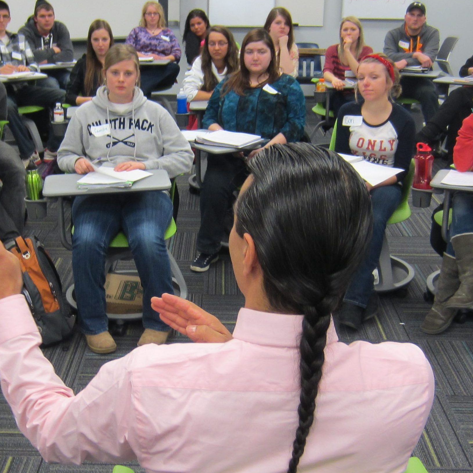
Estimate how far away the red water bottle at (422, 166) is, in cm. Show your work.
Opposite edges: (424, 142), (420, 189)
Actual size ~ 22.4 cm
Apparent size = sqrt((424 - 420)**2 + (189 - 142)**2) = 47 px
Focal length ~ 730 px
Distance from the camera = focal length * actual size / apparent size = 730 * 22.4 / 47 = 347.9 cm
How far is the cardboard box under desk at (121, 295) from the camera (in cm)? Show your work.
Opposite edges: (123, 274), (123, 313)
Actual size ~ 18.5 cm
Apparent size = 313 - 274 = 39 px
Distance from the camera = focal length * actual size / apparent size = 730 * 18.5 / 39 = 346.3 cm
